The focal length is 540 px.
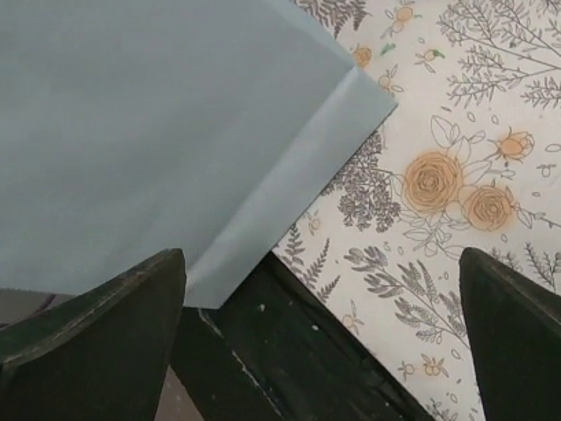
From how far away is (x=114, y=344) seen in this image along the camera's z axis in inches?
4.12

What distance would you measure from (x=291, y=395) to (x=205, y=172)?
0.537 feet

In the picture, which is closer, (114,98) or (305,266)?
(114,98)

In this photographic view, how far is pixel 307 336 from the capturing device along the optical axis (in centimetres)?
37.5

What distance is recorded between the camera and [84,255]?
1.044 feet

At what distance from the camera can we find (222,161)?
0.33m

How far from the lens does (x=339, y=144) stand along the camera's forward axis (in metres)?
0.36

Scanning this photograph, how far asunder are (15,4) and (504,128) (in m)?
0.26

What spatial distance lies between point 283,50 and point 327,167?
0.10m

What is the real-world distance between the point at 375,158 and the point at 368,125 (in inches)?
0.90

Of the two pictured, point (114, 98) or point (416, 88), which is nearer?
point (114, 98)

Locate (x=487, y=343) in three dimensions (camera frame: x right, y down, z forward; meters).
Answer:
(0.048, 0.031, 0.121)

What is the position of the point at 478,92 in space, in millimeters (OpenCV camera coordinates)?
(122, -73, 322)

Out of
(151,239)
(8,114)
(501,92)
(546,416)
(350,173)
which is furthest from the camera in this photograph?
(350,173)

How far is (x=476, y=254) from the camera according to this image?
13.7cm

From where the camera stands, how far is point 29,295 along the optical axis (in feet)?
2.06

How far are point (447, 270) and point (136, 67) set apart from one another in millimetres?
203

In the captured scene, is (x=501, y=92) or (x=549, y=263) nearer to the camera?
(x=549, y=263)

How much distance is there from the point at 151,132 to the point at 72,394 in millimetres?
213

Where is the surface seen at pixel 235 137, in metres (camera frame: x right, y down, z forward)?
(-0.026, -0.043, 0.319)

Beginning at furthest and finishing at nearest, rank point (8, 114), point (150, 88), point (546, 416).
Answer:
point (150, 88)
point (8, 114)
point (546, 416)

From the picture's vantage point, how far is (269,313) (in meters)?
0.40

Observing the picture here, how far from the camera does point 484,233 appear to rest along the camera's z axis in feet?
0.99
